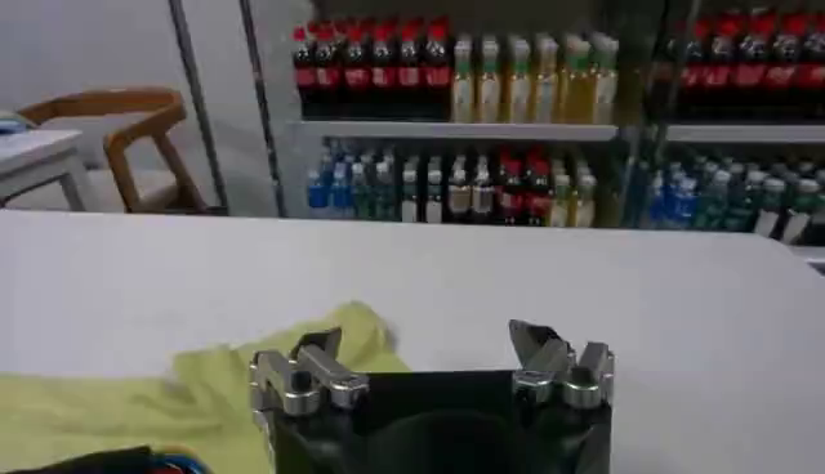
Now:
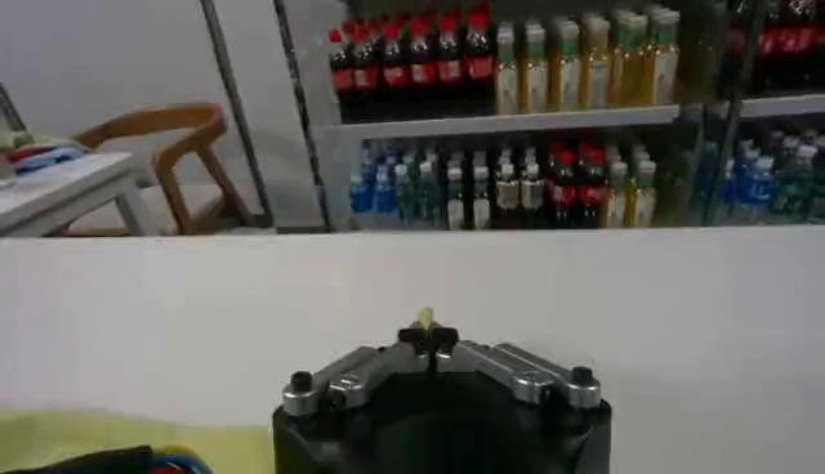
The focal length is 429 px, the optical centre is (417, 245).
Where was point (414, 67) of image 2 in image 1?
[375, 71]
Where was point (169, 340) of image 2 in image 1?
[108, 306]
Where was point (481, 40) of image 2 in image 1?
[440, 50]
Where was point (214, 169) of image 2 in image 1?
[170, 156]
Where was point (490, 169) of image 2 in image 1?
[444, 173]
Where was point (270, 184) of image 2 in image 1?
[227, 176]
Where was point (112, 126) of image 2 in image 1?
[61, 104]
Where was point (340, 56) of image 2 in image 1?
[303, 53]
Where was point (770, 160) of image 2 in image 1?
[693, 181]
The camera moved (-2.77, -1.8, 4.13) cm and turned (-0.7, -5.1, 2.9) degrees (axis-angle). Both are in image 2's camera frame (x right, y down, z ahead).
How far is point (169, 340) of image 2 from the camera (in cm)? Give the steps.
Same point in image 1: (108, 306)
Lens distortion: small
Without the rotation = (108, 306) rotated by (0.7, 5.1, -2.9) degrees = (166, 311)
Disparity in y = 311 - 340 = -29 px
Pixels from centre = 311 - 245 = 66 px
Depth = (focal length * move down - pixels from centre * move ahead) / disparity = (429 * (-1.8) - 66 * 4.13) / (-29) = (-772.2 - 272.58) / (-29) = -1044.78 / (-29) = 36.0 cm
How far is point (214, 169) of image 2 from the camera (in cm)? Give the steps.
Same point in image 1: (170, 156)
Lens distortion: small
Without the rotation = (170, 156) rotated by (0.7, 5.1, -2.9) degrees = (214, 166)
Disparity in y = 166 - 169 = -3 px, too small to triangulate
Estimated depth ≈ 141.9 cm
